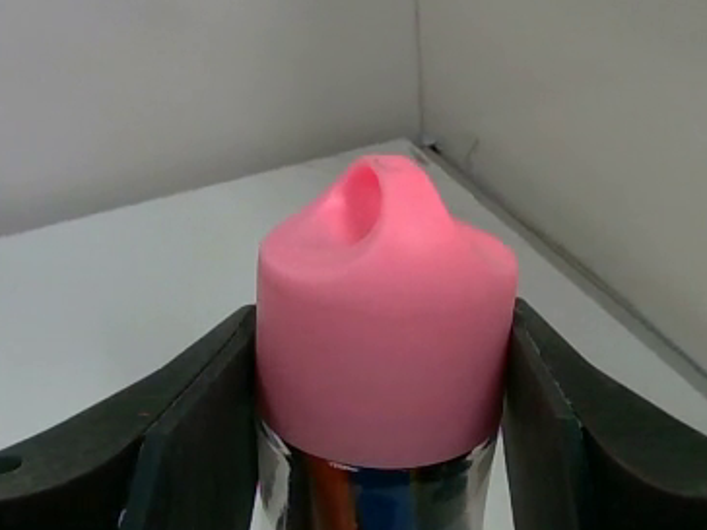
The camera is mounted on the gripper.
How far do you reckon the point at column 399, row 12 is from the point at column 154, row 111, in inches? Around 11.2 in.
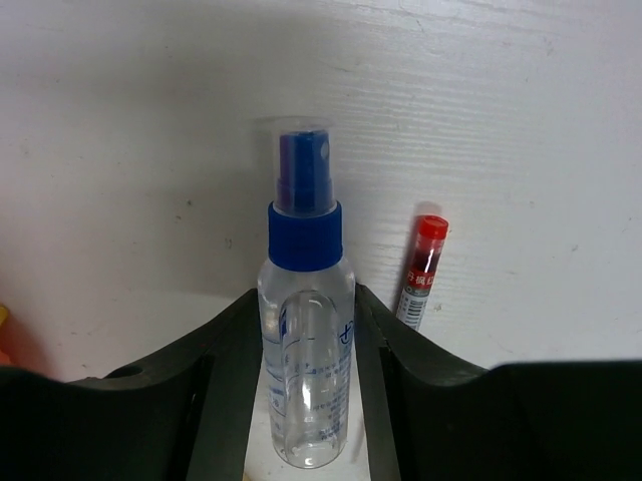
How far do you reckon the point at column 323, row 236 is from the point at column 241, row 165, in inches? Around 1.4 in.
